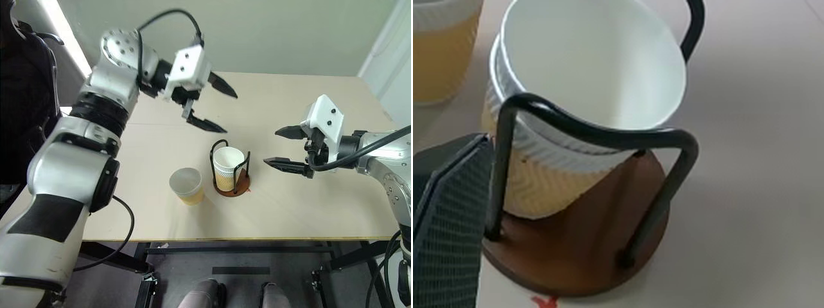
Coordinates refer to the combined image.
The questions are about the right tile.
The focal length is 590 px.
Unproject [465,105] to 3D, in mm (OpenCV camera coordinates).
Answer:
(-85, -27, 325)

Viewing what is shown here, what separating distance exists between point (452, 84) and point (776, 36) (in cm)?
23.1

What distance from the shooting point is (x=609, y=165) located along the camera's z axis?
22.9 cm

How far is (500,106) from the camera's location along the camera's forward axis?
0.715 ft

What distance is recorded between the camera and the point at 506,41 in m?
0.21

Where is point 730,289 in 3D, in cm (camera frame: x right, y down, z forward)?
(5.6, 6.7, 30.6)

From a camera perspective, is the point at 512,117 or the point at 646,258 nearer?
the point at 512,117

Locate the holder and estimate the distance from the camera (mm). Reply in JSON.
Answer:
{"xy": [578, 246], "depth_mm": 291}

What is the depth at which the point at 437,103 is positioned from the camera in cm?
32.1

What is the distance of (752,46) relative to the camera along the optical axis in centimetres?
40.3

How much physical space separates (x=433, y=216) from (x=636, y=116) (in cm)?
17.0

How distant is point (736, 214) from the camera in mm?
328

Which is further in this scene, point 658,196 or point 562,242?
point 562,242

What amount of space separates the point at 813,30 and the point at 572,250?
0.26 meters

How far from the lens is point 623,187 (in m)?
0.31

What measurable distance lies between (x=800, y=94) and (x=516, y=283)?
223mm

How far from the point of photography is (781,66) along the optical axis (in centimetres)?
40.0
